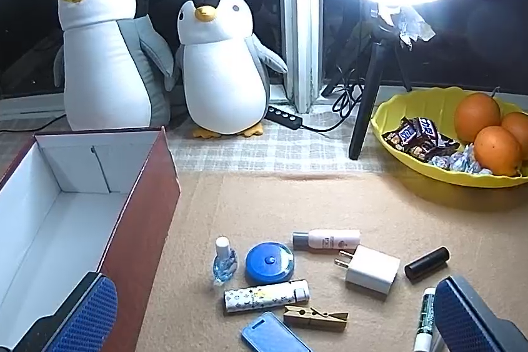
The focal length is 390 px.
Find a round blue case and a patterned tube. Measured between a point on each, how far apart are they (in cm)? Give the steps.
Round blue case: pixel (269, 262), depth: about 38.1 cm
Patterned tube: pixel (266, 296), depth: about 35.3 cm
Offset in the image plane: about 2.7 cm
Depth offset = 38.1 - 35.3 = 2.8 cm
Total distance = sqrt(offset in the image plane^2 + depth offset^2) = sqrt(2.7^2 + 2.8^2) = 3.9 cm
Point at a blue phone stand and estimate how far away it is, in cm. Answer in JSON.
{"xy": [283, 349], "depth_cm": 31.5}
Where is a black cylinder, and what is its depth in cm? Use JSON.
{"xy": [427, 264], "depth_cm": 36.6}
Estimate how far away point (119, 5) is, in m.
0.471
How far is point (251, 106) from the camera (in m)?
0.544
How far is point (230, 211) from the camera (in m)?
0.457
